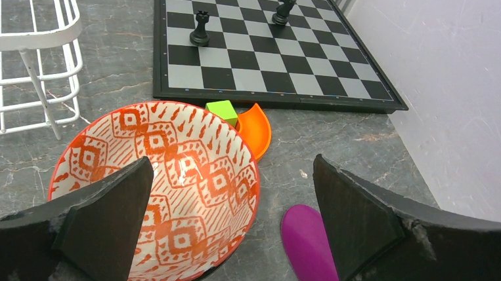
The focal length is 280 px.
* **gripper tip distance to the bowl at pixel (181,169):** 0.075 m
